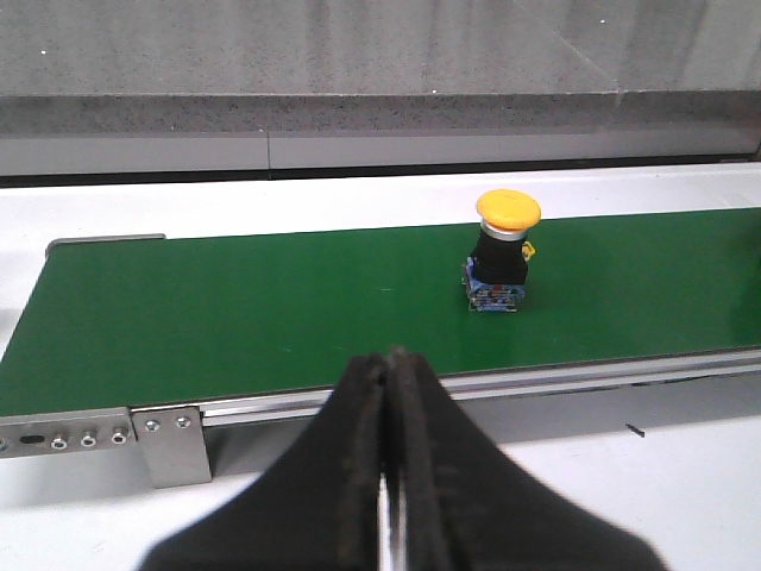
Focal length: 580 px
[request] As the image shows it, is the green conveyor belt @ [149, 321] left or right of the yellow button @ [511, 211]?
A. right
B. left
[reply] B.
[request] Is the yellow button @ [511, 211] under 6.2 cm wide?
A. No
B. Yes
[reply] B.
